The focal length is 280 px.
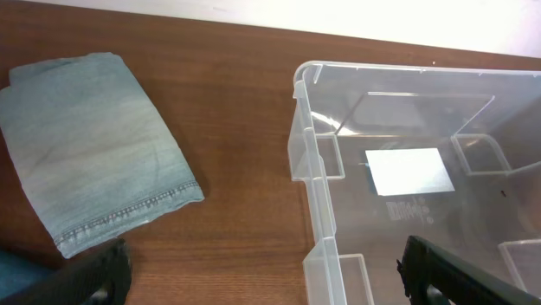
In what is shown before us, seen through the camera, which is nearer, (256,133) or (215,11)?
(256,133)

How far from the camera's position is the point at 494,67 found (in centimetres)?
57.5

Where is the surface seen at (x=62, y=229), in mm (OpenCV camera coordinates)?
(-204, 75, 271)

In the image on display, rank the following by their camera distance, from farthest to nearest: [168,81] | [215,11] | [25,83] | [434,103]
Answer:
[215,11], [168,81], [434,103], [25,83]

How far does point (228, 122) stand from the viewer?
0.417 metres

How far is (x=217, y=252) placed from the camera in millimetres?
329

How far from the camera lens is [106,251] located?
82 mm

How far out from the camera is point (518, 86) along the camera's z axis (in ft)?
1.211

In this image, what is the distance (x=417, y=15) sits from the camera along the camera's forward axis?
51.3 cm

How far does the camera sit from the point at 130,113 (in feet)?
1.172

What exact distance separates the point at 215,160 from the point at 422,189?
0.978 ft

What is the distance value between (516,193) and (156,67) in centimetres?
59.3

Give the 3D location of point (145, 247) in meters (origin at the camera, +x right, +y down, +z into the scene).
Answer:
(-0.144, 0.109, 0.320)

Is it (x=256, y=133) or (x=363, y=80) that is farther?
(x=256, y=133)

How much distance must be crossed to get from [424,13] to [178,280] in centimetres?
58.5

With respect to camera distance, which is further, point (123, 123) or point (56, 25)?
point (56, 25)

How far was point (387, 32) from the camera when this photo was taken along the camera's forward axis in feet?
1.792

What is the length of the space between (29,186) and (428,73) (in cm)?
46.0

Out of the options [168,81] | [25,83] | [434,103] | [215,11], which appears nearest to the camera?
[25,83]

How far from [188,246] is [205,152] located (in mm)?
127

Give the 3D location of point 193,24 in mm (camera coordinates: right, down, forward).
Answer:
(-140, -231, 506)

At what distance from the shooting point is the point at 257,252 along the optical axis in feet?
1.102

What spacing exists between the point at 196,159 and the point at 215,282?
156mm
